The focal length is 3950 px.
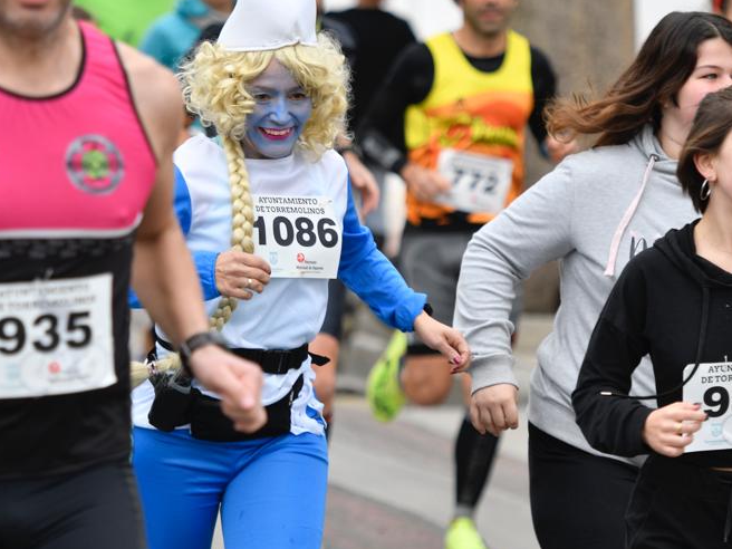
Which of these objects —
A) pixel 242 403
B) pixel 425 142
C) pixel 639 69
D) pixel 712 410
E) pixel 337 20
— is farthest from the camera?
pixel 337 20

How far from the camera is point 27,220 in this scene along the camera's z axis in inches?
257

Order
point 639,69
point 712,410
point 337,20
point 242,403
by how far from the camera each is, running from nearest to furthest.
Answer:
point 242,403, point 712,410, point 639,69, point 337,20

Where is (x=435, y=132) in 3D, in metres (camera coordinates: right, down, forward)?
(0.26, -0.53, 14.77)

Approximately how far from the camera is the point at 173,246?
7.33m

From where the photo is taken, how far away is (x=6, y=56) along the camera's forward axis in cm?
661

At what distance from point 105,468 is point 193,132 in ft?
28.1

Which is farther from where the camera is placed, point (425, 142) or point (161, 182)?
point (425, 142)

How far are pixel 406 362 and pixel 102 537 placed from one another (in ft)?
26.6

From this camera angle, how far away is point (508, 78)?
48.3ft

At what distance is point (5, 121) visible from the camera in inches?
256

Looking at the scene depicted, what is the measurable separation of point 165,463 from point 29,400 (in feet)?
7.60

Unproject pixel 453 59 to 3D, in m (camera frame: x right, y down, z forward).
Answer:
(0.33, -0.80, 14.69)

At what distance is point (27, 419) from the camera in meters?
6.71

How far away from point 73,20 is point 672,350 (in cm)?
191

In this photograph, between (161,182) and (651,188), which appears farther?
(651,188)

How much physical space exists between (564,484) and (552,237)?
0.68 m

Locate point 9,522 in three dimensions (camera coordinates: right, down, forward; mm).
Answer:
(-602, 419, 6668)

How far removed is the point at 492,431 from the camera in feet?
31.8

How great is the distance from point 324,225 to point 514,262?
0.70 meters

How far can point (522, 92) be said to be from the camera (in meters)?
14.7

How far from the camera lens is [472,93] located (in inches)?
576

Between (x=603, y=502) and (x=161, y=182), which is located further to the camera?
(x=603, y=502)
